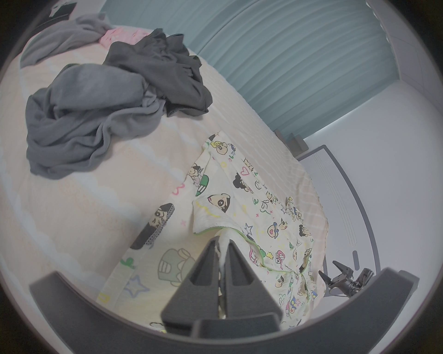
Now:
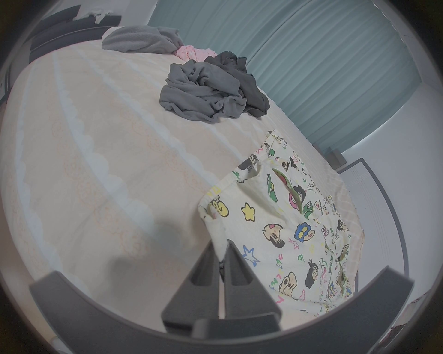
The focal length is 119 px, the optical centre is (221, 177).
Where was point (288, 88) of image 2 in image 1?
[249, 73]
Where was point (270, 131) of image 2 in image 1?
[212, 137]
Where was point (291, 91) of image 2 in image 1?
[252, 76]
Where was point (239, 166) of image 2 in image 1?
[133, 244]
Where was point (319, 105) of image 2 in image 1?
[282, 92]
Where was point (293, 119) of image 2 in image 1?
[254, 105]
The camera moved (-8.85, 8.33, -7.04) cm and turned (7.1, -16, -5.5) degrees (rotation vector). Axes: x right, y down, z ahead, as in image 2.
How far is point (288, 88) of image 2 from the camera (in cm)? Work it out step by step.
In image 1: (249, 73)
Lens distortion: too large to triangulate
Depth ≈ 103.3 cm
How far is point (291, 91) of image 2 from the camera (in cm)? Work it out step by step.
In image 1: (252, 76)
Lens distortion: too large to triangulate
Depth ≈ 104.7 cm
